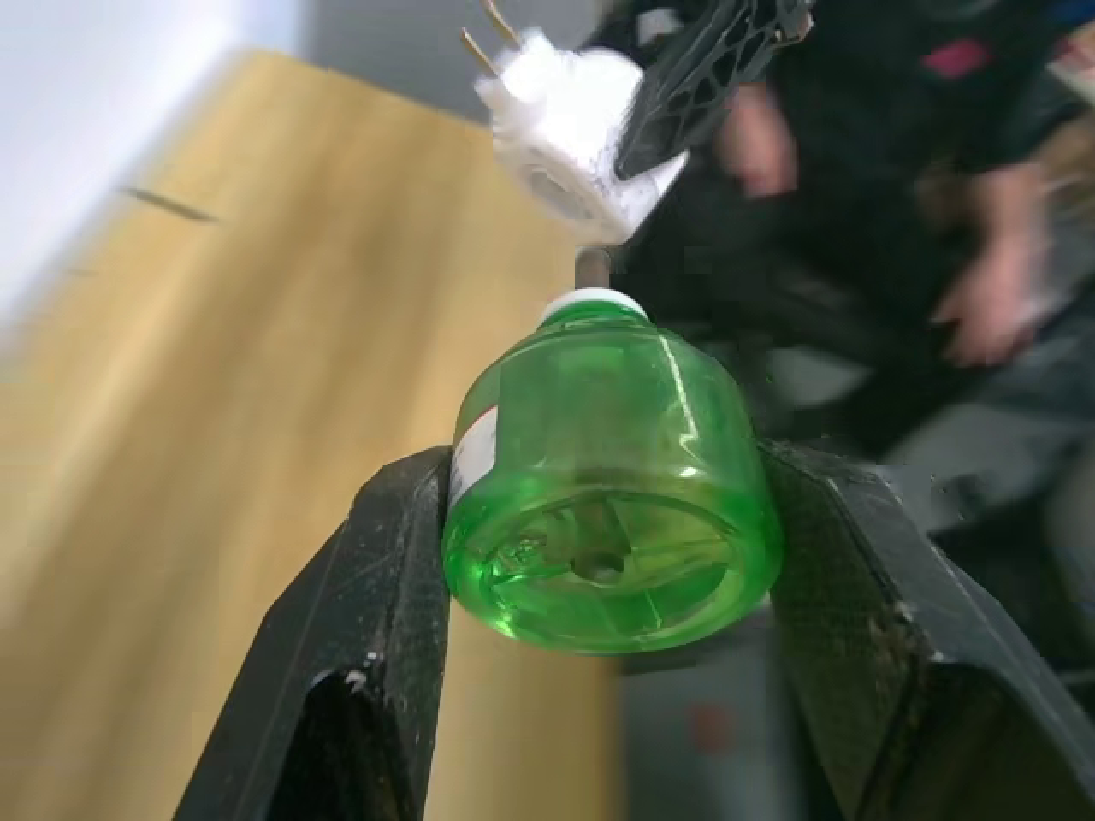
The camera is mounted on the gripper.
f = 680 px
(1) I'm about to grab the bottle located at <613, 529>. How wide is it?
Solution: 3.9 cm
(2) What distance is the bottle located at <613, 529> from the camera at?
Solution: 8.1 cm
